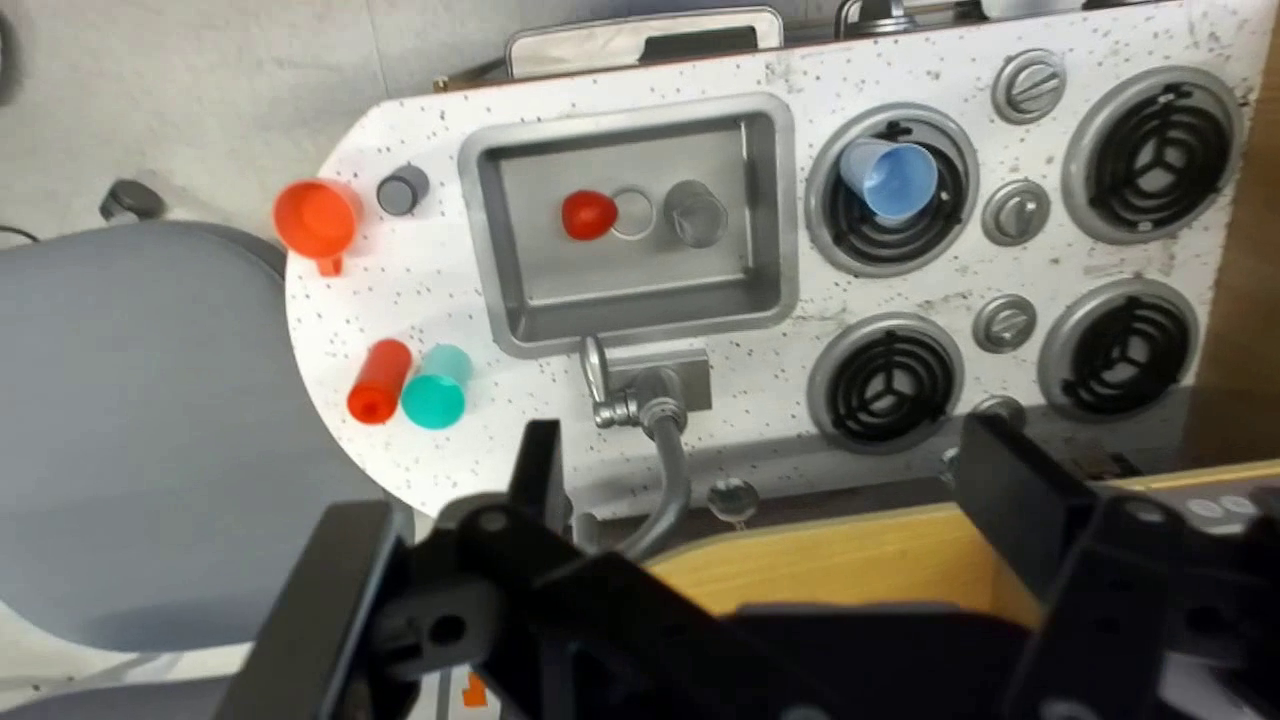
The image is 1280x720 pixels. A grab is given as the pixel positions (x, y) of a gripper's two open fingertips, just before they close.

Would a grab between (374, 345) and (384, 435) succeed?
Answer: Yes

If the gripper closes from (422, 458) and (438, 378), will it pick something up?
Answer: No

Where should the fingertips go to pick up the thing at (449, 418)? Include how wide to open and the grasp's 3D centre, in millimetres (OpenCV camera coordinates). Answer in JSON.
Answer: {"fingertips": [[354, 366], [476, 383]], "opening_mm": 90, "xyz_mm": [-166, 11, 546]}

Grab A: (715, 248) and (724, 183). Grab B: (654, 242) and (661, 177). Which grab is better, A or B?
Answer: A

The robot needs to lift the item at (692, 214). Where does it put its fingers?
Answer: [[662, 218], [736, 207]]

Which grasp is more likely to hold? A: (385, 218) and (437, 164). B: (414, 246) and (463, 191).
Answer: A

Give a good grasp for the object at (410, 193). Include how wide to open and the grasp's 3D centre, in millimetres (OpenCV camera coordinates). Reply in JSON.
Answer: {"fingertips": [[389, 158], [427, 219]], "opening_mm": 47, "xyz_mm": [-161, -120, 515]}

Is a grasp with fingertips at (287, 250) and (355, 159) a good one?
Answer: Yes

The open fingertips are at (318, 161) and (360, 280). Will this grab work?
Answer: Yes

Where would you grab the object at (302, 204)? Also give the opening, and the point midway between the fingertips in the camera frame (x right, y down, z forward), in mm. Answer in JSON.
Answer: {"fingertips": [[294, 164], [364, 276]], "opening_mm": 90, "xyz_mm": [-223, -100, 531]}

